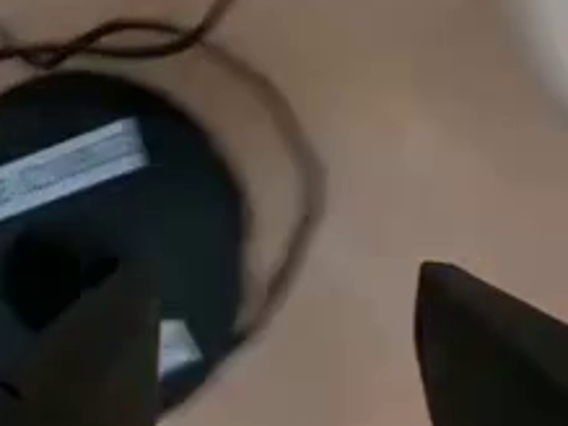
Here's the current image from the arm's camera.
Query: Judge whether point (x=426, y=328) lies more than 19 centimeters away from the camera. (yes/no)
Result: No.
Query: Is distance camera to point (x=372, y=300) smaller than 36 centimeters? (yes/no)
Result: Yes.
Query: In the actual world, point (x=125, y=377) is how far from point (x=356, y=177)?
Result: 11.0 centimeters.
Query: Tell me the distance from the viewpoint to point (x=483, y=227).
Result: 19.0 centimeters.
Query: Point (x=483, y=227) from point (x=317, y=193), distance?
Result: 3.8 centimeters.
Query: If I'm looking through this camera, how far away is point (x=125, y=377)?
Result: 8.0 centimeters.
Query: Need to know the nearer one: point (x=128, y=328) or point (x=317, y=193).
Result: Point (x=128, y=328).
